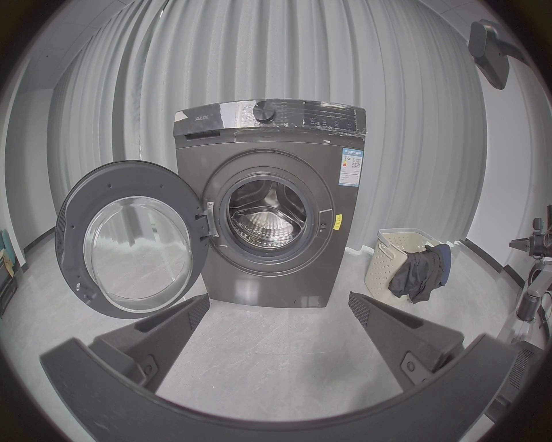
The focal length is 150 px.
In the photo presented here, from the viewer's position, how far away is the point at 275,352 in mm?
481

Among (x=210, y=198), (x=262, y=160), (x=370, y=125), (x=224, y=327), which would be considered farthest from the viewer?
(x=370, y=125)

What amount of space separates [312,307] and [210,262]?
1.737ft

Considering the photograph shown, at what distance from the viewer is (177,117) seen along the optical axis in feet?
1.194

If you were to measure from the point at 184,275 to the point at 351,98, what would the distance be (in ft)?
3.981

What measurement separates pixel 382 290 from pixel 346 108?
2.712 ft

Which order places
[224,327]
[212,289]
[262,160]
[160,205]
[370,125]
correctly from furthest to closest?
[370,125], [212,289], [224,327], [262,160], [160,205]

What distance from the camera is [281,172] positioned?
0.432 m

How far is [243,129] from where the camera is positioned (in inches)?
14.74

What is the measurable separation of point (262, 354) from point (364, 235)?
1.051m

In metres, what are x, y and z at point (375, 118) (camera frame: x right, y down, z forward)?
(0.665, -0.681, 0.752)

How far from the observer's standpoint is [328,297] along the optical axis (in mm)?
631

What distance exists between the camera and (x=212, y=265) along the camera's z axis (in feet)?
1.927

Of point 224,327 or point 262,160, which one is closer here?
point 262,160

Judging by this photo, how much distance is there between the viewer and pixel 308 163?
409 mm

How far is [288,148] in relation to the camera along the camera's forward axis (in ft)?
1.294

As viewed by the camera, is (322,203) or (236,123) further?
(322,203)

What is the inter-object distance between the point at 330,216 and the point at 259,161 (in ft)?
0.932

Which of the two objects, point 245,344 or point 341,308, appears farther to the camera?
point 341,308

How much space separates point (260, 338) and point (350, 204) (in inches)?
25.31

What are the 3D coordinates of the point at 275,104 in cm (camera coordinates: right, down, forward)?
(-0.1, -32.0, 34.9)

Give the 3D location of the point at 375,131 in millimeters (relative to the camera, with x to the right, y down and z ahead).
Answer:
(662, -595, 788)

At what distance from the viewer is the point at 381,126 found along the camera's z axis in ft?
2.457
